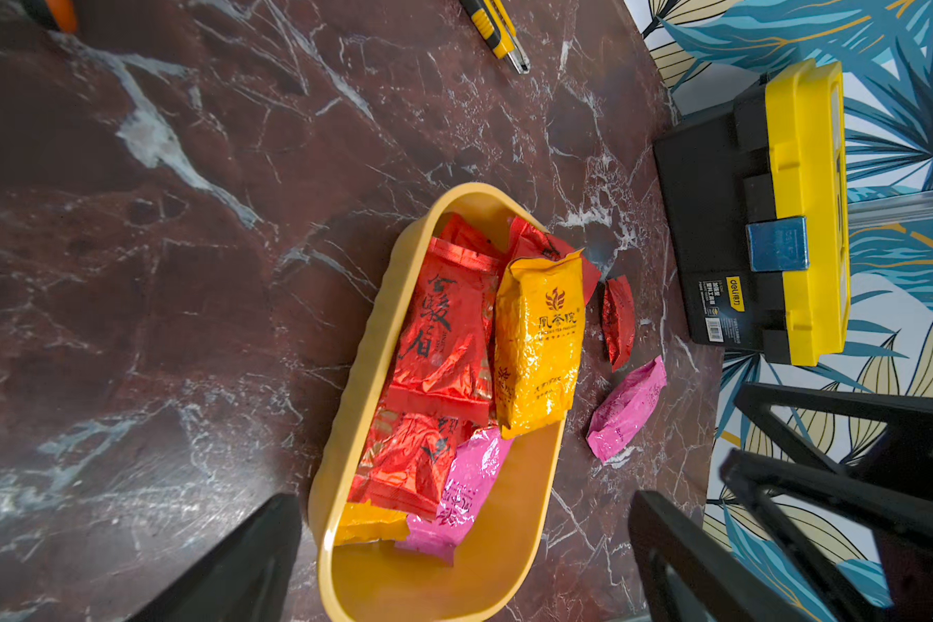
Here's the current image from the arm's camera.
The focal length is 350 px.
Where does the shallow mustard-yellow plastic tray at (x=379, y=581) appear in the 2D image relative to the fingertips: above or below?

Below

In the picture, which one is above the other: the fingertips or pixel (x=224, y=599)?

The fingertips

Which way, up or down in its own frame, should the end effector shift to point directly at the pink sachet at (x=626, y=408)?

Down

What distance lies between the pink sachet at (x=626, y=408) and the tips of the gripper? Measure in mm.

367mm

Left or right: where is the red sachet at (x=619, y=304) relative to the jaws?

Right

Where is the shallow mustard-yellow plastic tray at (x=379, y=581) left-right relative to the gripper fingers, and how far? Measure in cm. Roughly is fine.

Left: 5cm

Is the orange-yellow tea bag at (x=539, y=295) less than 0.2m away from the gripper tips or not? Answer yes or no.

Yes

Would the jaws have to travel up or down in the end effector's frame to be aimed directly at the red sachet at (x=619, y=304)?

Down

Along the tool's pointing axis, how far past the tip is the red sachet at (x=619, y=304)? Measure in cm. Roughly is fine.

30cm

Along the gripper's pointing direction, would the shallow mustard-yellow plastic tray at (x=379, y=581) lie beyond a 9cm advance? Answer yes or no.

No

